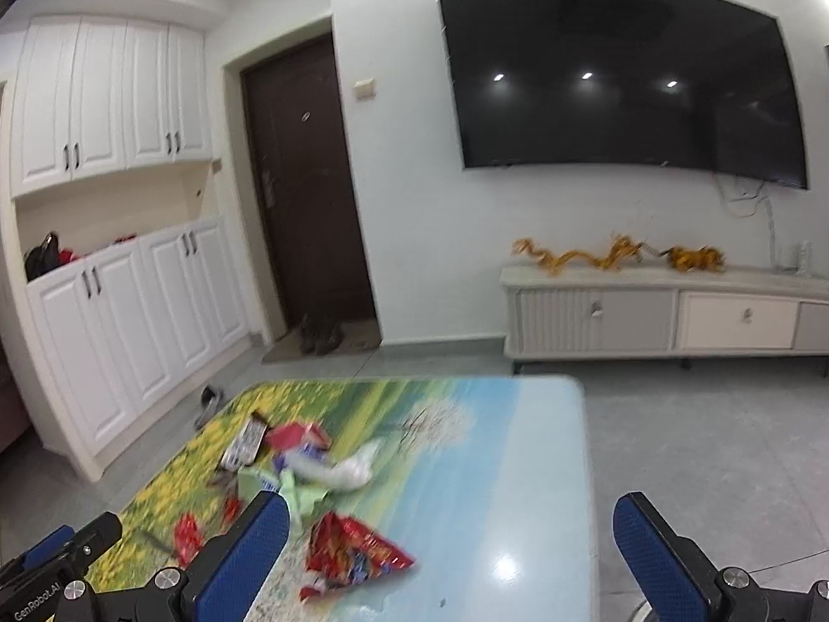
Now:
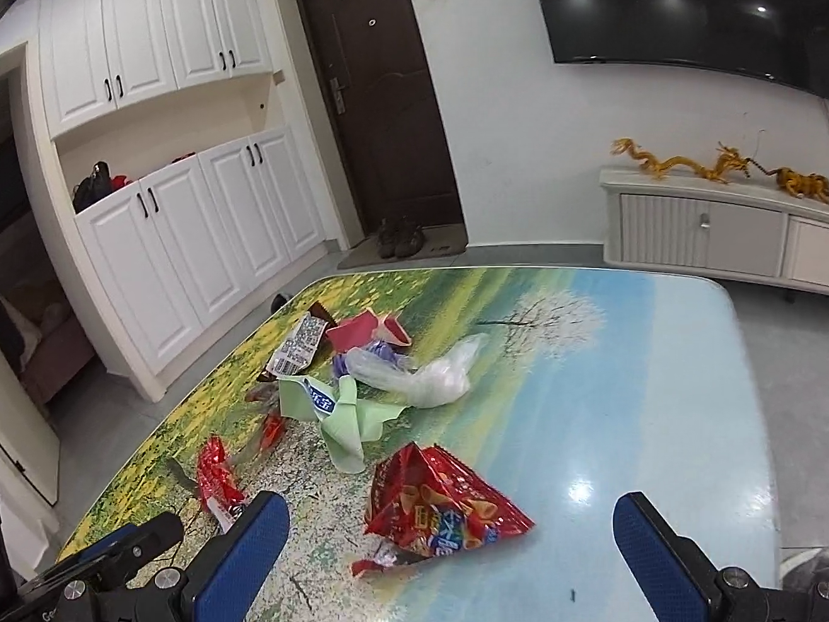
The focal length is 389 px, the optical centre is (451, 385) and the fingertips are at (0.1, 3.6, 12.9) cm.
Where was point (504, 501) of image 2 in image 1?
[396, 548]
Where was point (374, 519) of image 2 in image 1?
[312, 559]
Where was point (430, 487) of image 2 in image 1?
[346, 540]
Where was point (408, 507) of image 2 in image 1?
[333, 552]
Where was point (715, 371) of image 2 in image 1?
[557, 455]
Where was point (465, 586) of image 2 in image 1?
[374, 601]
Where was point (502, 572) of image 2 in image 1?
[397, 591]
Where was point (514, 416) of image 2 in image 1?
[403, 496]
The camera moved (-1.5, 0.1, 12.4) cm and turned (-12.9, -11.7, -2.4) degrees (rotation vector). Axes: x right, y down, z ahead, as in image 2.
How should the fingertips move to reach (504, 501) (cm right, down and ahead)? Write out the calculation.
Same point in image 1: (396, 548)
Lens distortion: too large to triangulate
Estimated depth ≈ 20.5 cm
Right of the camera ≈ 2.9 cm
Down from the camera ≈ 6.4 cm
Offset = (right, down, depth) - fingertips = (2.9, 6.4, 20.5) - (0.1, 3.6, 12.9) = (2.8, 2.8, 7.6) cm
Would the fingertips close on that exact spot? no
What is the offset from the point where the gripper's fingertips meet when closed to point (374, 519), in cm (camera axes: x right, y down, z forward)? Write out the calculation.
Same point in image 1: (312, 559)
Lens distortion: too large to triangulate
Estimated depth ≈ 18.9 cm
Right of the camera ≈ -4.0 cm
Down from the camera ≈ 6.9 cm
Offset = (right, down, depth) - fingertips = (-4.0, 6.9, 18.9) - (0.1, 3.6, 12.9) = (-4.1, 3.3, 6.0) cm
Would the fingertips close on that exact spot? no
